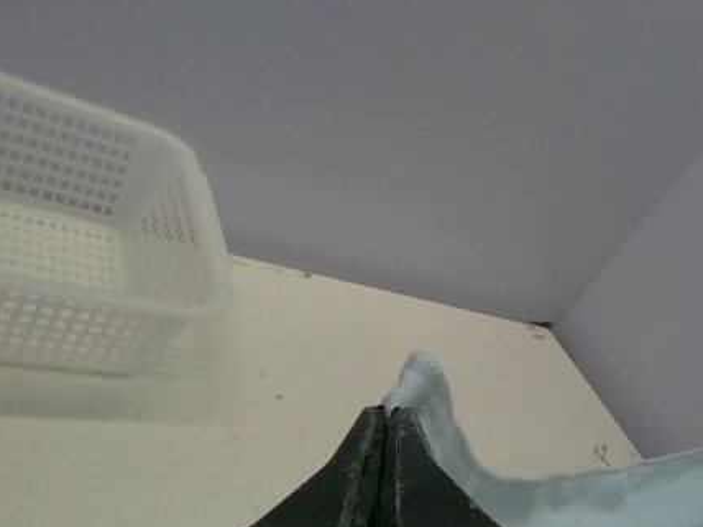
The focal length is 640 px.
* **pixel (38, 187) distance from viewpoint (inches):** 24
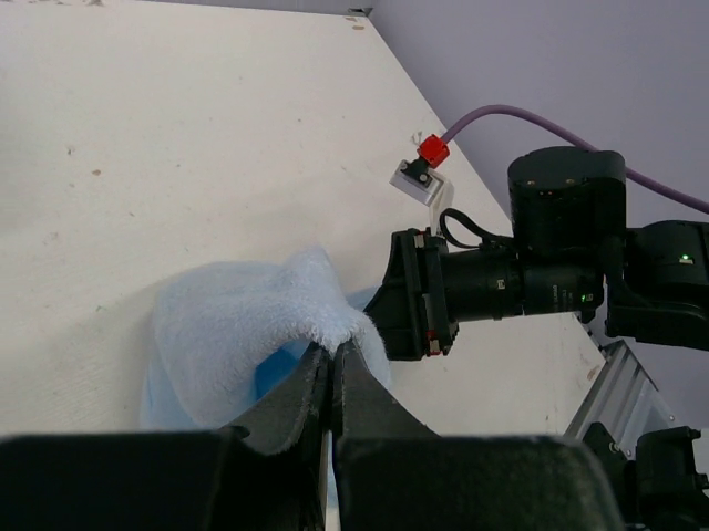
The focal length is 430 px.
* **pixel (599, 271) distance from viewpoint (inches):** 12
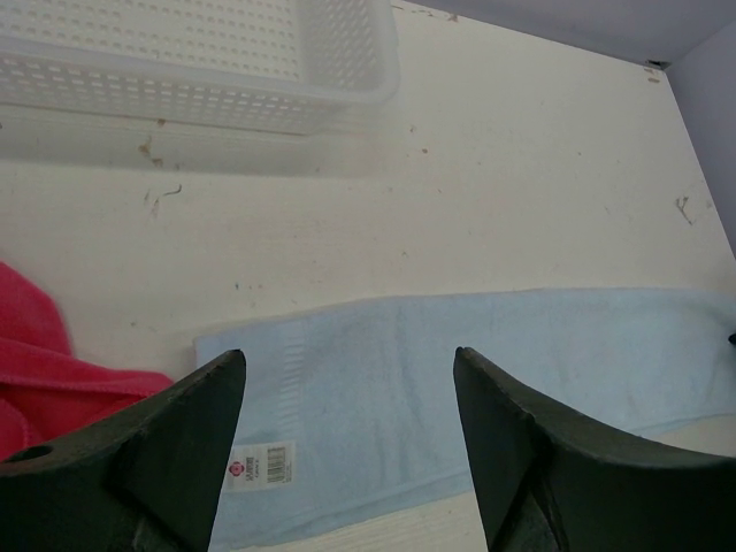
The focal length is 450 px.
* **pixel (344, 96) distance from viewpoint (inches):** 13
